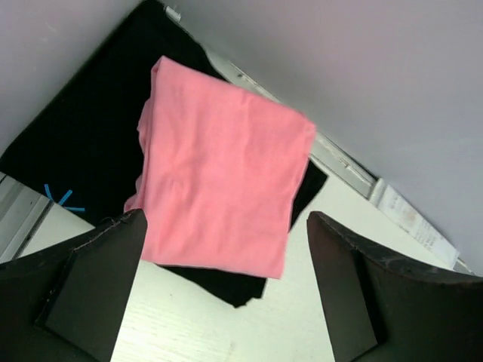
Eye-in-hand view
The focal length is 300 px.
* **gripper approach offset of the black t-shirt near column 83, row 143:** 12 centimetres
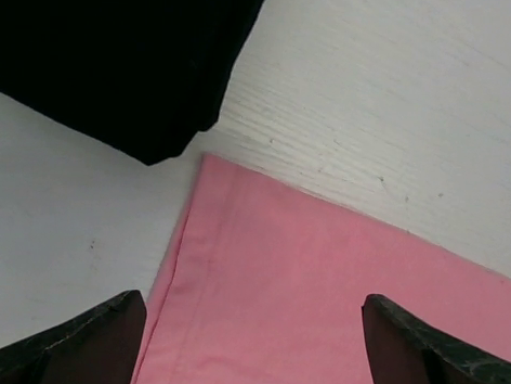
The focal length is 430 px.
* **gripper approach offset of the black t-shirt near column 90, row 55:** 7 centimetres
